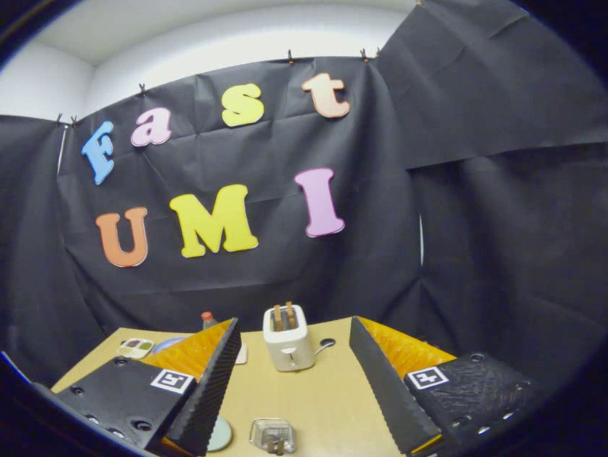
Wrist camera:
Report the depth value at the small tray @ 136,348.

Around 631 mm.

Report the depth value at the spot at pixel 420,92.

Around 681 mm.

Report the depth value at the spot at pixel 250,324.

Around 969 mm.

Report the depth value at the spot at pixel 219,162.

Around 941 mm.

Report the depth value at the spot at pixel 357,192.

Around 988 mm.

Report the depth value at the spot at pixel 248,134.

Around 944 mm.

